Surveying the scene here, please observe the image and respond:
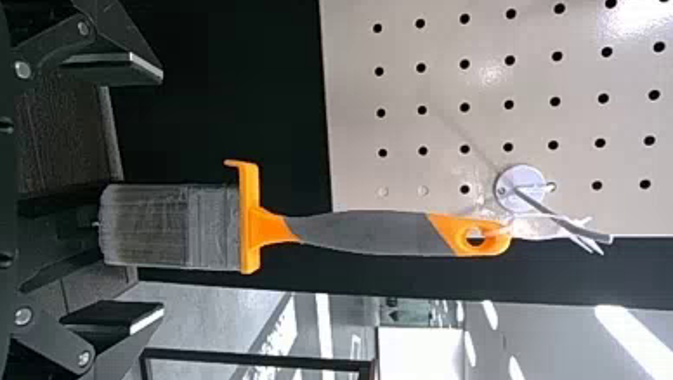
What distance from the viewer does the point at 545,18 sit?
10.35 inches

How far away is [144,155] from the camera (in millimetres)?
383

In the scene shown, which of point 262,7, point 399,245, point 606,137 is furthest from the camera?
point 262,7

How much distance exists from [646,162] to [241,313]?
7.473 feet

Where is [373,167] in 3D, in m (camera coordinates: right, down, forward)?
(0.029, -0.018, 0.298)

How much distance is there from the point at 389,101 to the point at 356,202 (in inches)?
3.26

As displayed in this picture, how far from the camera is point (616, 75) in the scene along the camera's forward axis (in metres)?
0.264

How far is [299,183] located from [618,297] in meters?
0.315

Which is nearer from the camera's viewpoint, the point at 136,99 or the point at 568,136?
the point at 568,136

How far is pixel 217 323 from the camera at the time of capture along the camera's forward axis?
201.0cm

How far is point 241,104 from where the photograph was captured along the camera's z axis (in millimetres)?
353

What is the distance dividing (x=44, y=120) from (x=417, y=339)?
4.862 metres

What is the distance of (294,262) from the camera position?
1.287ft

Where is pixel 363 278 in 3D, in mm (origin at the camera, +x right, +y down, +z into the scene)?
(27, 90, 384)

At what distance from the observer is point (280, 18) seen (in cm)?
32.9

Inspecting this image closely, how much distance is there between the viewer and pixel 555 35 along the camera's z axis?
0.867 feet

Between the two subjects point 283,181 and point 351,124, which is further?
point 283,181
